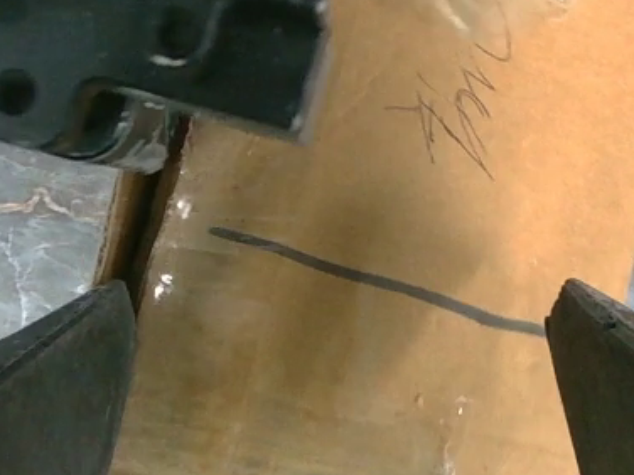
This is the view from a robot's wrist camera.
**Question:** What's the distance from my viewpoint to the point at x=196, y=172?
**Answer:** 15.4 centimetres

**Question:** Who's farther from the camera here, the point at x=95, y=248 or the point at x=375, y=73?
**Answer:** the point at x=95, y=248

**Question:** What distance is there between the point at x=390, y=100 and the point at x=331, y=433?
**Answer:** 7.5 centimetres

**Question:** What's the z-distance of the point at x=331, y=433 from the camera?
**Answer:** 16.0 centimetres

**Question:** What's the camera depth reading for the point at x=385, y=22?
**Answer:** 16.2 centimetres

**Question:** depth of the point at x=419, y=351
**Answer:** 16.4 centimetres

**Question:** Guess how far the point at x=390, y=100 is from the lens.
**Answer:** 16.3 centimetres

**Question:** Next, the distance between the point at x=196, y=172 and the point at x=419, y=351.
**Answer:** 6.3 centimetres

